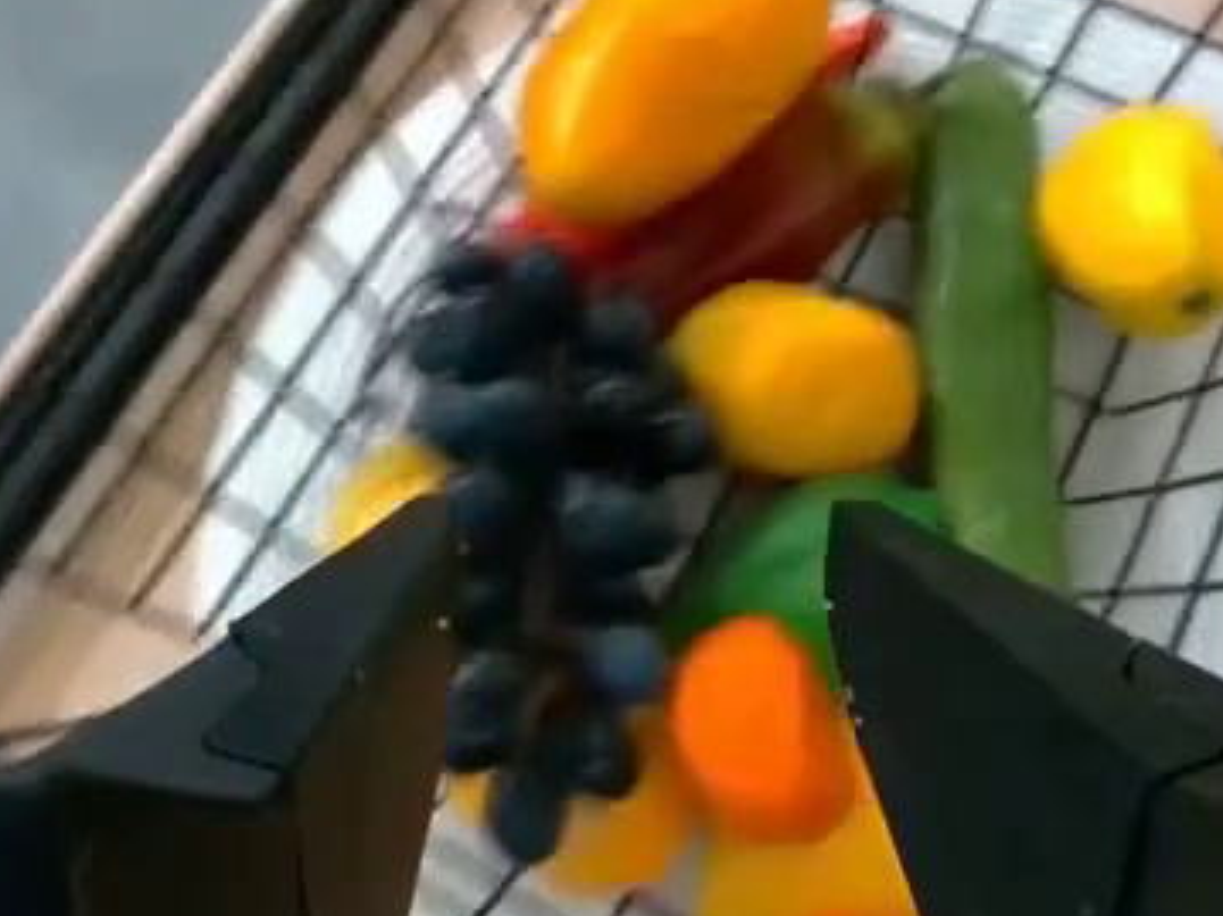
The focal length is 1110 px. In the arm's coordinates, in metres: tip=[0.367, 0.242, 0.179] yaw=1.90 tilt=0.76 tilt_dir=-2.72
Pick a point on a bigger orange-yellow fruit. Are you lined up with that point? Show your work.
Bigger orange-yellow fruit: at (679, 59)
Going straight down, the gripper lands at: (669, 688)
Error right in the picture ~ 0.007 m
Error up in the picture ~ 0.141 m
Picture right, in the arm's axes = (cos(yaw), sin(yaw)) = (cos(1.90), sin(1.90)) = (-0.323, 0.946)
Picture up, in the arm's axes = (-sin(yaw), cos(yaw)) = (-0.946, -0.323)
Move = error right * picture right + error up * picture up = 0.007 * (-0.323, 0.946) + 0.141 * (-0.946, -0.323) = (-0.136, -0.039) m
Goal = tip + move = (0.367, 0.242) + (-0.136, -0.039) = (0.231, 0.203) m
Distance to move = sqrt((-0.136)**2 + (-0.039)**2) = 0.141 m
Lined up (within 0.02 m)? 0.141 >= 0.02, so no
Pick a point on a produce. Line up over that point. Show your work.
Produce: at (1156, 216)
Going straight down, the gripper lands at: (669, 688)
Error right in the picture ~ 0.116 m
Error up in the picture ~ 0.104 m
Picture right, in the arm's axes = (cos(yaw), sin(yaw)) = (cos(1.90), sin(1.90)) = (-0.323, 0.946)
Picture up, in the arm's axes = (-sin(yaw), cos(yaw)) = (-0.946, -0.323)
Move = error right * picture right + error up * picture up = 0.116 * (-0.323, 0.946) + 0.104 * (-0.946, -0.323) = (-0.136, 0.076) m
Goal = tip + move = (0.367, 0.242) + (-0.136, 0.076) = (0.231, 0.318) m
Distance to move = sqrt((-0.136)**2 + 0.076**2) = 0.156 m
Lined up to begin with (within 0.02 m)? 0.156 >= 0.02, so no
